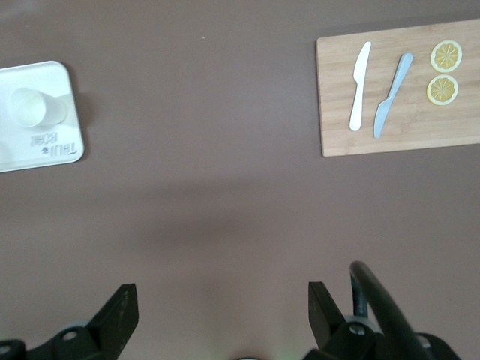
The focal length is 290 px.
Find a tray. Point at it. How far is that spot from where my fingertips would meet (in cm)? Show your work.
Where the fingertips would meet: pixel (222, 286), depth ≈ 16.4 cm
Tray: pixel (14, 154), depth ≈ 66.1 cm
Forward = object depth - fingertip depth = 66.1 - 16.4 = 49.7 cm
Right of the fingertips ≈ -51.2 cm
Down from the fingertips ≈ -12.0 cm
Distance = √(forward² + right² + down²) = √(49.7² + (-51.2)² + (-12.0)²) = 72.4 cm
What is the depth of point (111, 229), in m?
0.68
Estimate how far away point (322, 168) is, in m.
0.62
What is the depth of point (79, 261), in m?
0.69
